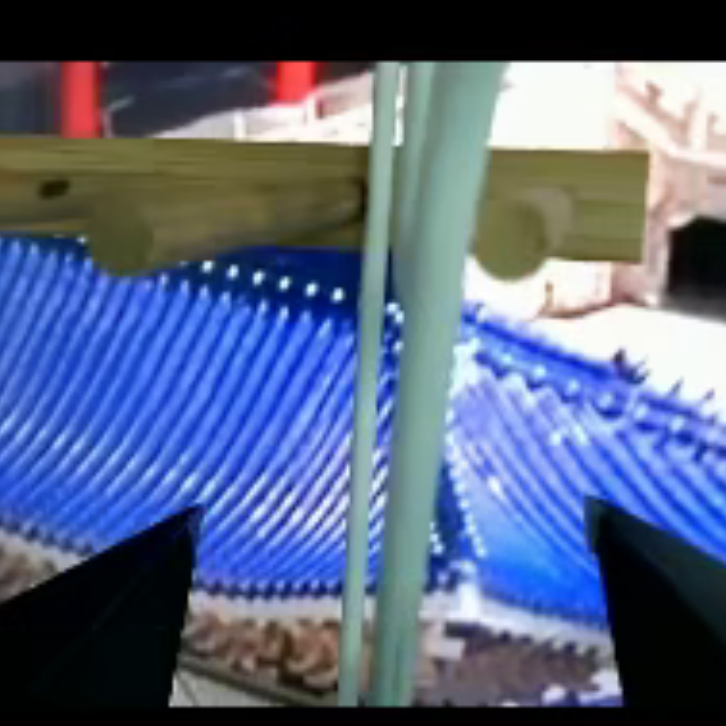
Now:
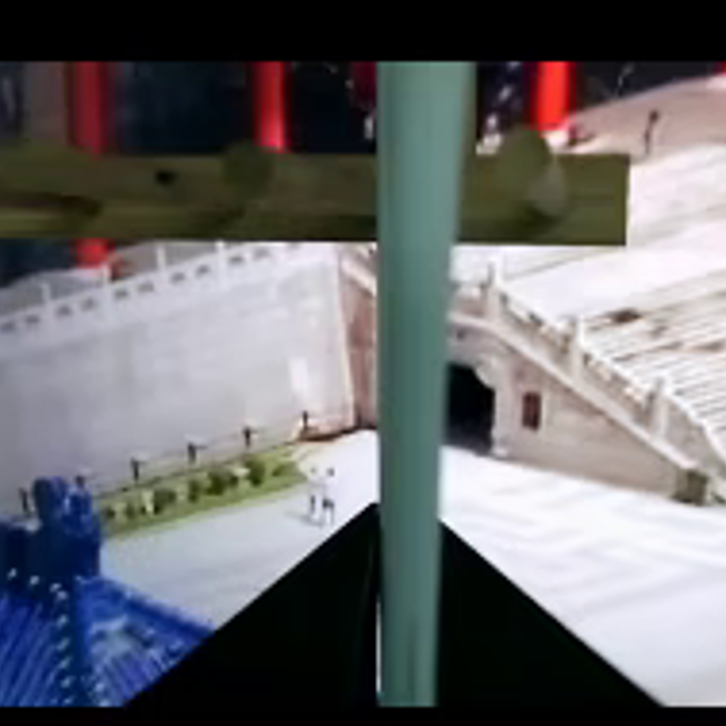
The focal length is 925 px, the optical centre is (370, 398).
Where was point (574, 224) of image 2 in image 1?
[589, 238]
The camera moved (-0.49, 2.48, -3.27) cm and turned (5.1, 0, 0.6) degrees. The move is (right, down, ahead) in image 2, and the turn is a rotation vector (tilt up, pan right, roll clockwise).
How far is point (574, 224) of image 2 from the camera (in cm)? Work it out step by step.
Match in image 1: (589, 238)
Lens distortion: small
Corrected for the turn = (589, 238) rotated by (-5.1, 0, -0.6) degrees = (585, 319)
Parallax in y = 319 − 224 = 95 px
Pixels from centre = 319 − 398 = -79 px
Depth = (focal length × move down − pixels from centre × move ahead) / parallax = (925 × 2.48 − (-79) × (-3.27)) / 95 = (2294 − 258.33) / 95 = 2035.67 / 95 = 21.4 cm
